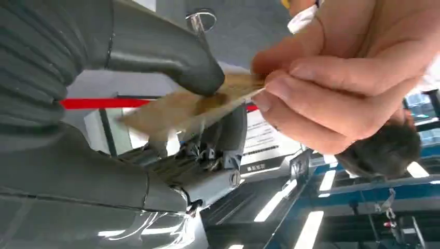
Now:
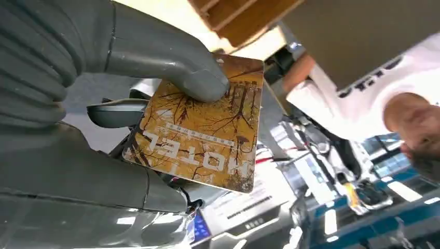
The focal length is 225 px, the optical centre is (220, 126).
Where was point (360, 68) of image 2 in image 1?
out of view
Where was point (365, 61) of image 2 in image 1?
out of view
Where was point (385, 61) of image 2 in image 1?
out of view
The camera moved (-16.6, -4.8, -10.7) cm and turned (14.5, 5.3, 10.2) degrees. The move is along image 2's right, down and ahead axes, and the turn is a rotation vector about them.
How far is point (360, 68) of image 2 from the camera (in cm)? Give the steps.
Match in image 1: out of view, so can't triangulate
Depth by eye ~ 32.6 cm
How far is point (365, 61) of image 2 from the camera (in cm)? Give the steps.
Match in image 1: out of view, so can't triangulate
Depth by eye ~ 32.5 cm
